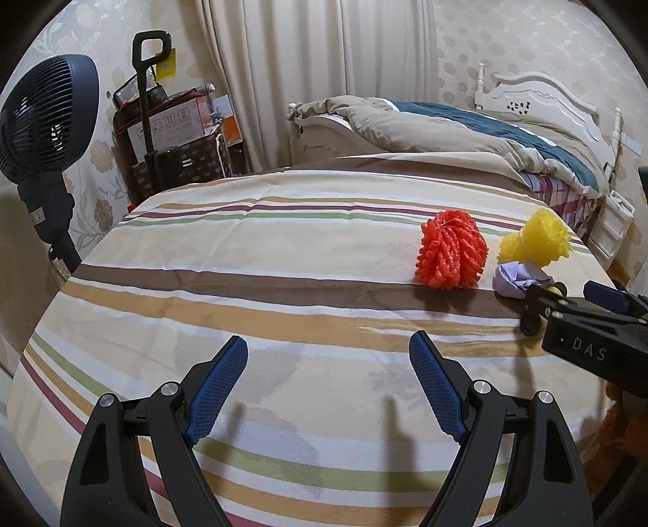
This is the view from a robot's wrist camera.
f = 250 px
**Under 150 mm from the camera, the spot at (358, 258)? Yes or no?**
no

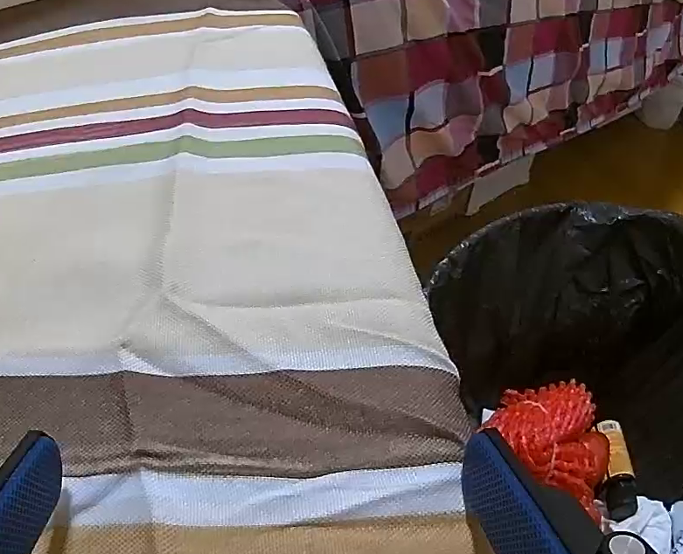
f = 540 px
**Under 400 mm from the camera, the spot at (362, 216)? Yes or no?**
yes

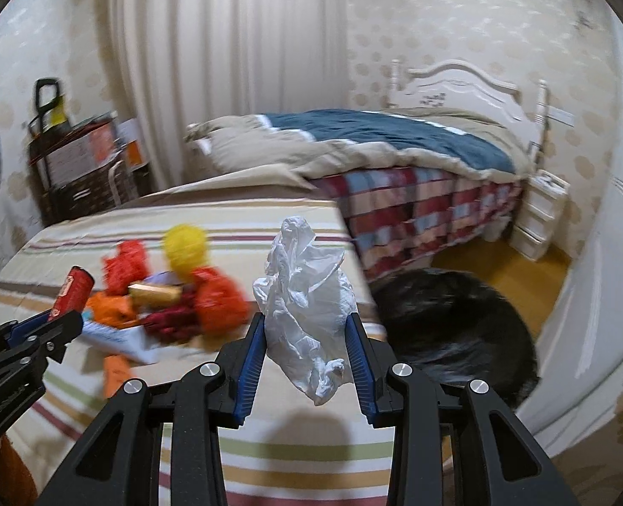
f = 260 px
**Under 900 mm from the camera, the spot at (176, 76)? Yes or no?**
no

